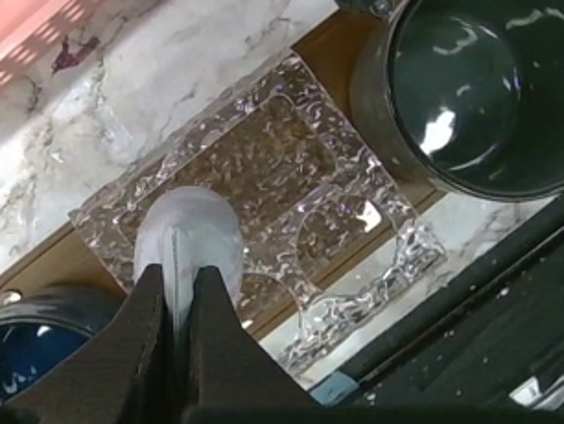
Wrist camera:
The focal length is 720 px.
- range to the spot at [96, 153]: 35.5 cm
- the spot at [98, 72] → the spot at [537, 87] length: 20.5 cm
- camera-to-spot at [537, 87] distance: 32.7 cm
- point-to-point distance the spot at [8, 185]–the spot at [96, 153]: 4.7 cm
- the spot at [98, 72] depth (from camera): 35.2 cm
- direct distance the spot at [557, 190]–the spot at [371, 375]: 16.4 cm
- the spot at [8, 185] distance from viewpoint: 35.1 cm
